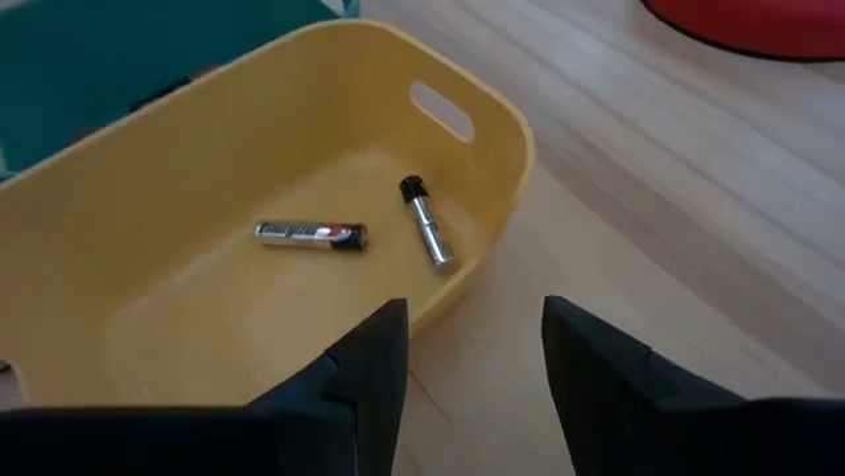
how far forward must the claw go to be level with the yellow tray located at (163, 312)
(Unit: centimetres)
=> 4.4 cm
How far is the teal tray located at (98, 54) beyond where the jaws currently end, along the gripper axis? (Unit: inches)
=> 4.8 in
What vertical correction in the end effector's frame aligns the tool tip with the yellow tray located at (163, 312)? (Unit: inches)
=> down by 1.0 in
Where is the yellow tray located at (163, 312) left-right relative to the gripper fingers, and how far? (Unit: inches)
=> left by 4.3 in
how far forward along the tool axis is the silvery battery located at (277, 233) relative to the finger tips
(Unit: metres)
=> 0.063 m
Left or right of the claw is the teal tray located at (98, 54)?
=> left
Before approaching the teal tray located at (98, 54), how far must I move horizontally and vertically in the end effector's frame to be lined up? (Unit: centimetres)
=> left by 16.5 cm, then up by 6.7 cm
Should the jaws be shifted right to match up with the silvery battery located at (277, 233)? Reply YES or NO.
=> NO
